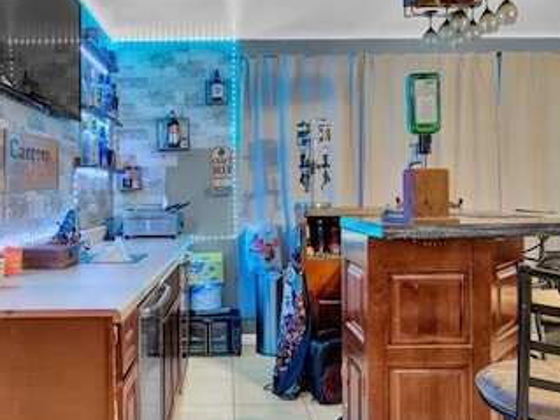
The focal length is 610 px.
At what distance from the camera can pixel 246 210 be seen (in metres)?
5.13

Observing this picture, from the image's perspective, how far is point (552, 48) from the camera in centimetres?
542

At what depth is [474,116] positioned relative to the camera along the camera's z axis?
5.30 metres

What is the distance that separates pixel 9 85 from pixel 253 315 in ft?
10.7

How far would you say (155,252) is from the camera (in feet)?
11.3

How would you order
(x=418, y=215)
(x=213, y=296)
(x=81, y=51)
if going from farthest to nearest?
(x=213, y=296) → (x=81, y=51) → (x=418, y=215)

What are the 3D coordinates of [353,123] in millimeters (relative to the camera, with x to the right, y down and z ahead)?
(597, -715, 5168)

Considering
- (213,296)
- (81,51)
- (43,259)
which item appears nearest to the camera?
(43,259)

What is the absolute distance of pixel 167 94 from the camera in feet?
16.6

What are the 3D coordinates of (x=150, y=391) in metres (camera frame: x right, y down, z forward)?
(-0.49, 0.68, 2.28)

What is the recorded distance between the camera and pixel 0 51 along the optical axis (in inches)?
89.3

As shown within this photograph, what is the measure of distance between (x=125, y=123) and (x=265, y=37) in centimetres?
138

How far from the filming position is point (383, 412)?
6.67ft

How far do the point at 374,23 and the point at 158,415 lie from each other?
3.51 meters

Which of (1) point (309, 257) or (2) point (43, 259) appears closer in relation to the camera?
(2) point (43, 259)

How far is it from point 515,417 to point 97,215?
3479 millimetres

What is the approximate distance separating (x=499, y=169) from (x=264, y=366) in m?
2.59

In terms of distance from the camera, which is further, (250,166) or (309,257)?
(250,166)

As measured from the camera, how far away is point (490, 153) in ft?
17.4

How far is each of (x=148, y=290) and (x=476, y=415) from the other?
45.6 inches

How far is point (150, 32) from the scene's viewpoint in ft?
15.8

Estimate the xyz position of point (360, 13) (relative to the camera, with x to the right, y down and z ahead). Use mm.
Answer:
(577, -1436, 4536)

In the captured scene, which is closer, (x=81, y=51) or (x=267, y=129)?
(x=81, y=51)
